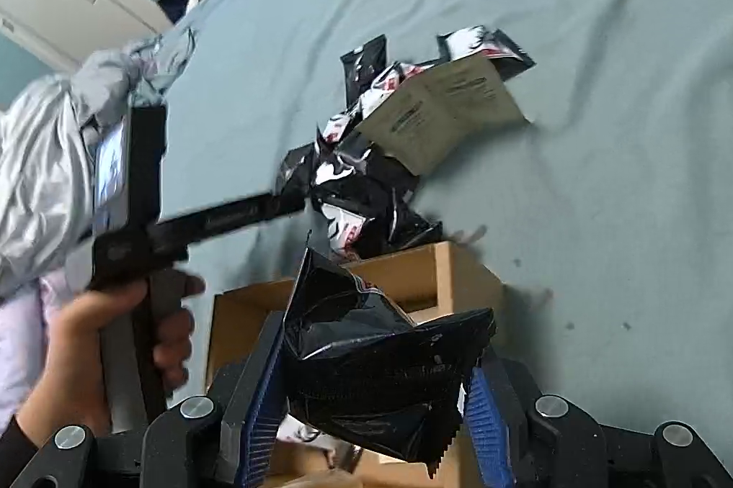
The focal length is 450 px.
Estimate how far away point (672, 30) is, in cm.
23.4
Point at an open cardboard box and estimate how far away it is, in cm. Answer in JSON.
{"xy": [467, 291], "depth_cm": 20.1}
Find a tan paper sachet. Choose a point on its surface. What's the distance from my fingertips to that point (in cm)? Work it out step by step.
Where the fingertips would meet: pixel (377, 334), depth ≈ 12.9 cm
Tan paper sachet: pixel (447, 106), depth ≈ 27.9 cm
Forward = object depth - fingertip depth = 27.9 - 12.9 = 15.0 cm
Right of the fingertips ≈ 4.6 cm
Down from the fingertips ≈ -10.4 cm
Total distance = sqrt(forward^2 + right^2 + down^2) = sqrt(15.0^2 + 4.6^2 + (-10.4)^2) = 18.8 cm
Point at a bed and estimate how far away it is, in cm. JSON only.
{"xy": [698, 84], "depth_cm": 21.0}
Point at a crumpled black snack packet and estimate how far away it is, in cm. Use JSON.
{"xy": [383, 372], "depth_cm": 10.7}
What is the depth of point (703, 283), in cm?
17.4
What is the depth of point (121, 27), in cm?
217.3
